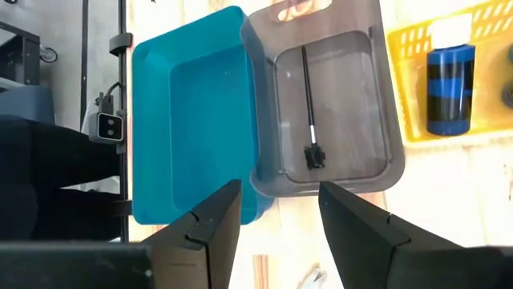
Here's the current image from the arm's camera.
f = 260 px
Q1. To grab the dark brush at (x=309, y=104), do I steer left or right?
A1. Right.

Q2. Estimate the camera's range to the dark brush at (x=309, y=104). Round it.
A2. ~13 in.

